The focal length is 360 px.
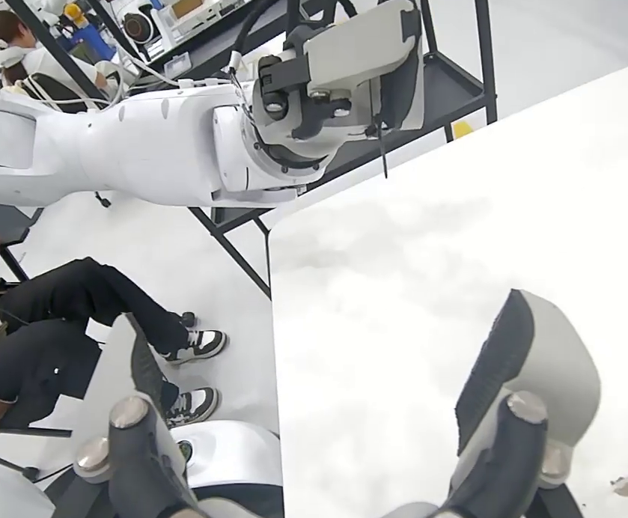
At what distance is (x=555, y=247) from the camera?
0.33 meters

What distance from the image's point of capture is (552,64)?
1.44 metres

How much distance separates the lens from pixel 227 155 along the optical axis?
1.130 ft

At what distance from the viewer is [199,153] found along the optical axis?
349 millimetres

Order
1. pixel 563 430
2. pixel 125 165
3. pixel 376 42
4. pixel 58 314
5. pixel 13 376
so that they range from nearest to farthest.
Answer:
pixel 563 430 → pixel 376 42 → pixel 125 165 → pixel 13 376 → pixel 58 314

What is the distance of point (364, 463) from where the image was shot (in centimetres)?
28.4

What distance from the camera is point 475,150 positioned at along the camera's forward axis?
450mm

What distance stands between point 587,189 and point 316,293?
0.31m

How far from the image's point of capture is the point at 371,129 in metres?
0.20

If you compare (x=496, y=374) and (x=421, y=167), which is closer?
(x=496, y=374)

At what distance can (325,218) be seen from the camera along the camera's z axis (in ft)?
1.61

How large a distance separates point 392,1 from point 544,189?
33.1 cm

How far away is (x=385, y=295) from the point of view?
0.38m

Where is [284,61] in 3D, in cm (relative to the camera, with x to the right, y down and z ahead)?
(-1.4, -8.8, 16.5)

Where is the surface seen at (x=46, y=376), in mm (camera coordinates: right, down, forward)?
(-625, 278, 839)

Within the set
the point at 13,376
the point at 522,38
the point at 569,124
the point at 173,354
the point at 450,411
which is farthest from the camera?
the point at 522,38

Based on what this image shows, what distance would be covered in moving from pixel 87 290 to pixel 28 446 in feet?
2.79

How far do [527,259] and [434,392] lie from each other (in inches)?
6.19

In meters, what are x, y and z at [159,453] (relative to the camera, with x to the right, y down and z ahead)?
(-0.032, 0.041, 0.074)

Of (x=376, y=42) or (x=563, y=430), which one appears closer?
(x=563, y=430)

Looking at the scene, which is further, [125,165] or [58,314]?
[58,314]

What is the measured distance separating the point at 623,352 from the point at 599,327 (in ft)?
0.08

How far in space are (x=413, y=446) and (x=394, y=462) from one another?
0.066 feet
